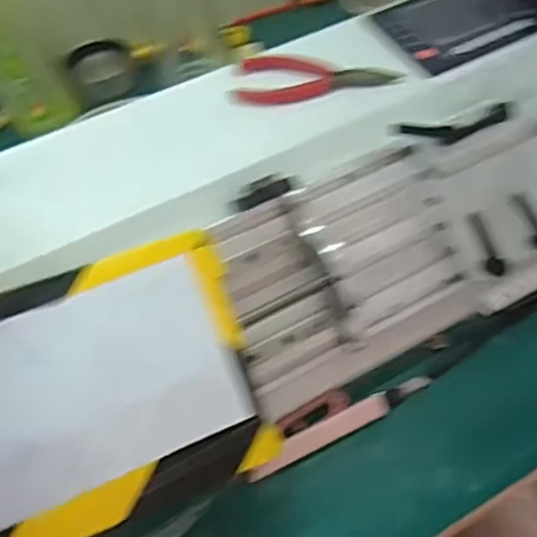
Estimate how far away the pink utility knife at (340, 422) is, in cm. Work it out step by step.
Edges: (249, 472), (430, 378)
Physical span across the line of sight ≈ 14.5 cm
Span in the image = √((430 - 249)² + (472 - 378)²) = 204 px
Focal length ≈ 640 px
Depth = focal length × physical span / span in the image = 640 × 14.5 / 204 = 45.5 cm
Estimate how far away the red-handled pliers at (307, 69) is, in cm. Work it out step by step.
Edges: (239, 75), (402, 75)
Physical span across the line of sight ≈ 12.4 cm
Span in the image = 402 - 239 = 163 px
Depth = focal length × physical span / span in the image = 640 × 12.4 / 163 = 48.7 cm
